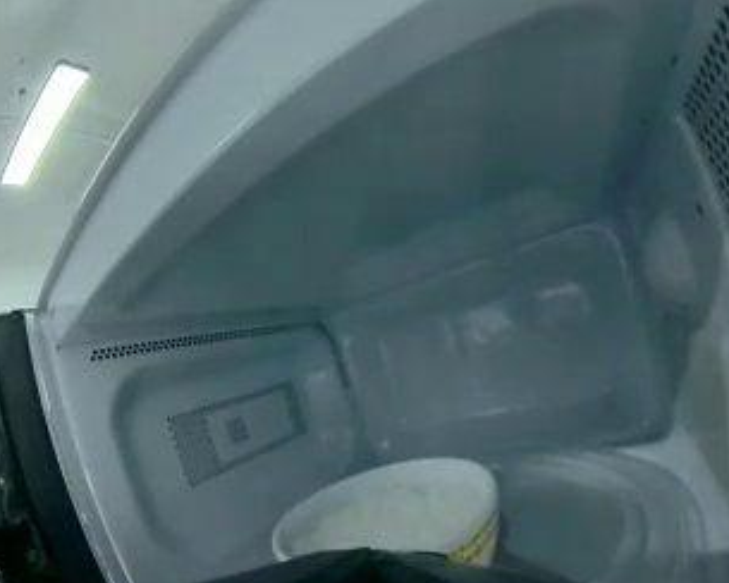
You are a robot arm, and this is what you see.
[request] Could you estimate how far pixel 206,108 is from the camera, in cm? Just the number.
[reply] 8.0
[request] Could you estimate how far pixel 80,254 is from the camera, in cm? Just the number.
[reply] 12.7
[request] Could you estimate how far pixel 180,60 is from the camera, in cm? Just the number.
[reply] 8.2
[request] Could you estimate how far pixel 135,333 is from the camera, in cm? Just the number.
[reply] 19.8
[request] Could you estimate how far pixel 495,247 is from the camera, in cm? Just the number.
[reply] 28.4
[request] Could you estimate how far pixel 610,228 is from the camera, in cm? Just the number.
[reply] 24.3
